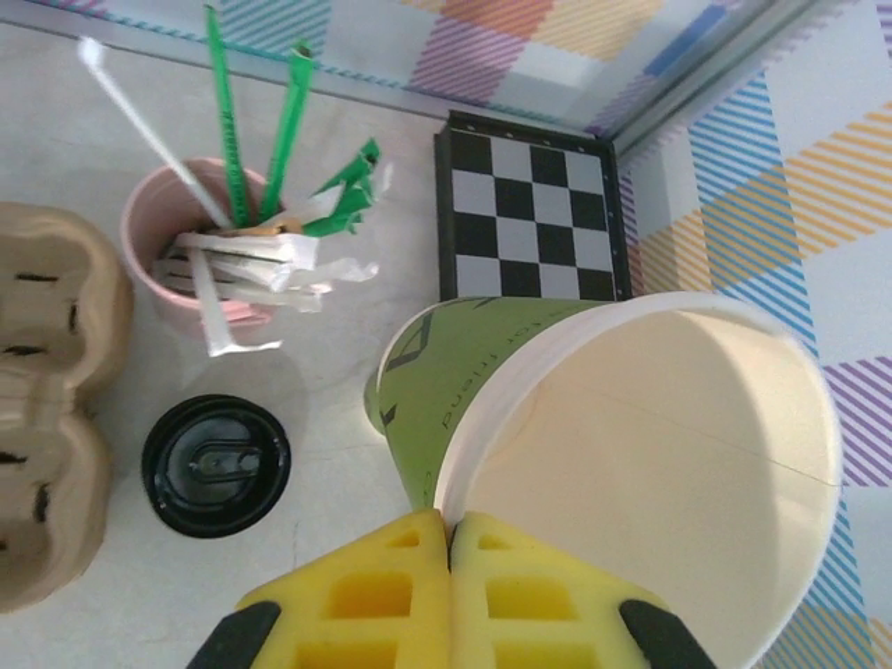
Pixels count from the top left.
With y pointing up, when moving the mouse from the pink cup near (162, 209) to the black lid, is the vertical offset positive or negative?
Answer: negative
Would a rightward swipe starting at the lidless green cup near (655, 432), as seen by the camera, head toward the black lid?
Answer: no
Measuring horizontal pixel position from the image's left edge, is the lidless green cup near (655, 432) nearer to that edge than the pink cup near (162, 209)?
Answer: no
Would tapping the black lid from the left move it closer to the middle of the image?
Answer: yes
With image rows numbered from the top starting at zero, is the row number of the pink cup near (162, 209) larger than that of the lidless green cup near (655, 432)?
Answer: no
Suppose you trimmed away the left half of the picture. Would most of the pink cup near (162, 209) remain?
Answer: no
